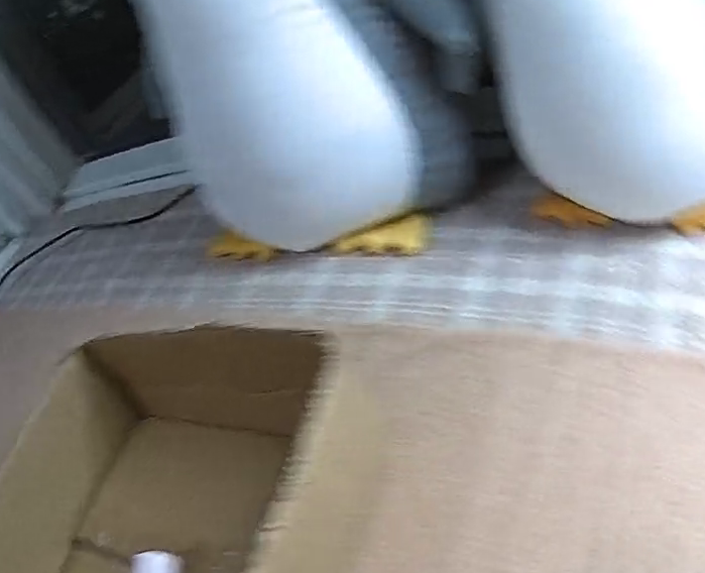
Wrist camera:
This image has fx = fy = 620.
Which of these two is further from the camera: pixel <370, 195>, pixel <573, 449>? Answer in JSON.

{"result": "pixel <370, 195>"}

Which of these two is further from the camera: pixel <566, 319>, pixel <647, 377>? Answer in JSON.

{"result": "pixel <566, 319>"}

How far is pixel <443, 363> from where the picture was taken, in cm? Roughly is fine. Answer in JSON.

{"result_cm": 29}

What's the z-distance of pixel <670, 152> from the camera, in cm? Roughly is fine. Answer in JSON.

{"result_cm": 26}

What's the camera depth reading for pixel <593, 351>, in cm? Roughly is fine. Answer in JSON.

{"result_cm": 26}

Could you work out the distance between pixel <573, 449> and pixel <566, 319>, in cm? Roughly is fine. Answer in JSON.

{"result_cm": 7}

